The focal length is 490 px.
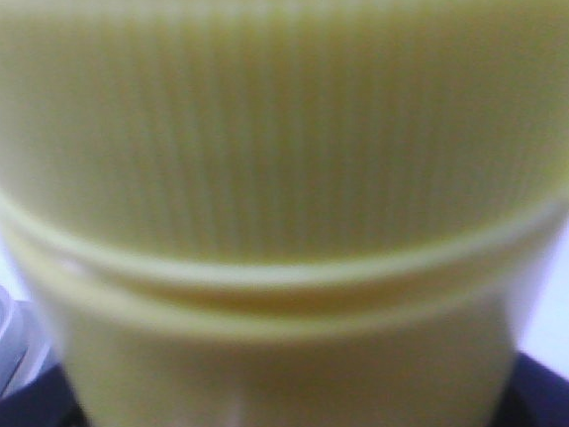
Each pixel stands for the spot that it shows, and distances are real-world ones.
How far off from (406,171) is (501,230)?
0.121m

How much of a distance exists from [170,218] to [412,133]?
0.133 ft

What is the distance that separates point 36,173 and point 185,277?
0.107 feet

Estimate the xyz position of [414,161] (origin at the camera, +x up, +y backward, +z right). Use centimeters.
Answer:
(0.9, -8.4, 2.2)

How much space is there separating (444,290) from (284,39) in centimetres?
7.3

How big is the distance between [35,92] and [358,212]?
0.055 meters

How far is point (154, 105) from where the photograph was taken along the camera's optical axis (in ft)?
0.233

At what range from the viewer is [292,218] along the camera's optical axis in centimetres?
7.2

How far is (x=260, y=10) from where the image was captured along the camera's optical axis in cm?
6.9

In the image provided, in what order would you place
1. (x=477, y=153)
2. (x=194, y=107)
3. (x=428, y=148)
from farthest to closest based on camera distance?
(x=477, y=153), (x=428, y=148), (x=194, y=107)

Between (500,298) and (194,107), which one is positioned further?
(500,298)

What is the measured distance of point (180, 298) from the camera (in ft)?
0.218

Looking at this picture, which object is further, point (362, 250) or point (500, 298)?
point (500, 298)

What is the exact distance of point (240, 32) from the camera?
6.9cm

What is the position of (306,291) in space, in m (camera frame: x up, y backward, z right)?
(-0.011, -0.069, 0.003)

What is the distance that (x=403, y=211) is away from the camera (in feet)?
0.287

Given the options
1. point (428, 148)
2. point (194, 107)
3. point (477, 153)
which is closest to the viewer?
point (194, 107)

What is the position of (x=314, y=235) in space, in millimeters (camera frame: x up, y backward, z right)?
(-3, -74, 4)

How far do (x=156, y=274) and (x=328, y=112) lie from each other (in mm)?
34

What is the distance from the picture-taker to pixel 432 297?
8.5 cm

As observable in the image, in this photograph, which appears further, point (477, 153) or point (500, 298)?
point (477, 153)

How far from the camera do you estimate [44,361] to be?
0.187m

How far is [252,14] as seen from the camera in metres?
0.069
